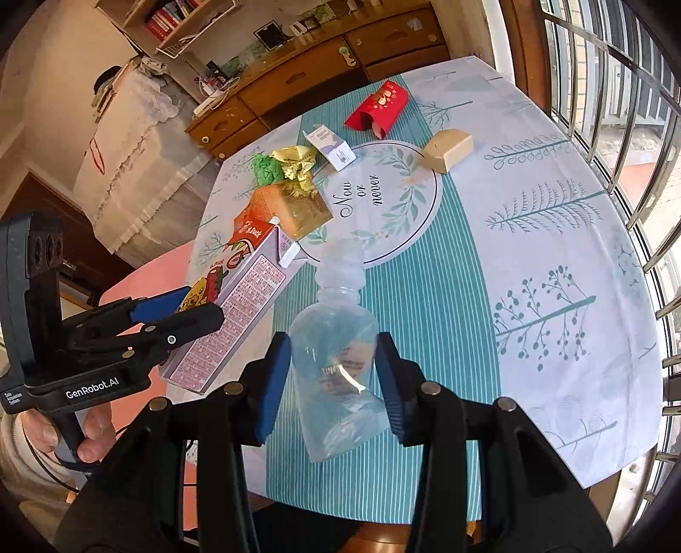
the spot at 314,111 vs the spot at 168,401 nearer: the spot at 168,401
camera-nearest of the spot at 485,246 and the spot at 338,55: the spot at 485,246
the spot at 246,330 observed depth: 7 inches
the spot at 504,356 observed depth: 7 inches
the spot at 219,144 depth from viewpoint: 44 inches
